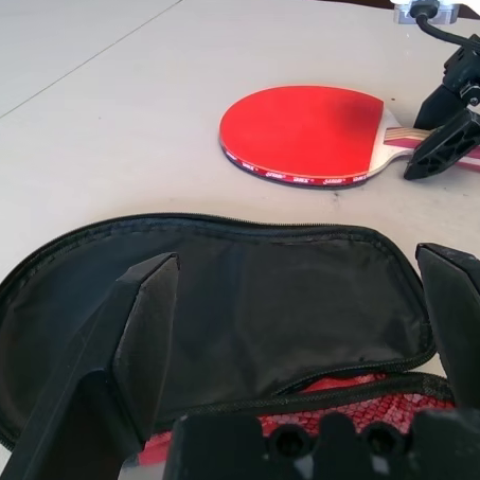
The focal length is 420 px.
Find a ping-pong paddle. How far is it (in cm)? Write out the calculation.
Location: (312, 136)
Opposite edges: (219, 132), (420, 139)
Size in the image = √((420 − 219)² + (139 − 132)²) = 201 px
Actual size ≈ 19.1 cm
Distance = focal length × actual size ÷ size in the image = 420 × 19.1 ÷ 201 = 39.9 cm
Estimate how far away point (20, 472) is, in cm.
6.4
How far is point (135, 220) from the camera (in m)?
0.330
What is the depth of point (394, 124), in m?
0.418
